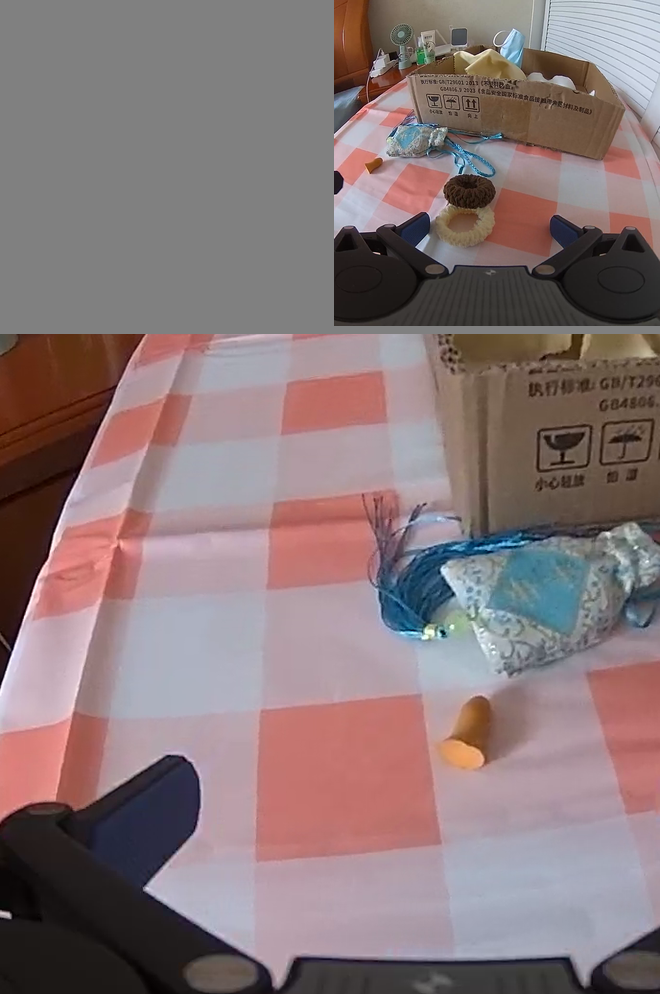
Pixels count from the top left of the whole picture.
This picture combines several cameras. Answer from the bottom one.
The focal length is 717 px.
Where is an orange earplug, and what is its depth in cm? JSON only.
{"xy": [470, 735], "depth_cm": 21.4}
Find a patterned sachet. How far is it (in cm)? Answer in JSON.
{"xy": [550, 597], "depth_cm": 23.9}
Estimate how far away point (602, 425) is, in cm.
24.8
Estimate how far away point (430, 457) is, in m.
0.332
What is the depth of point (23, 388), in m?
0.553
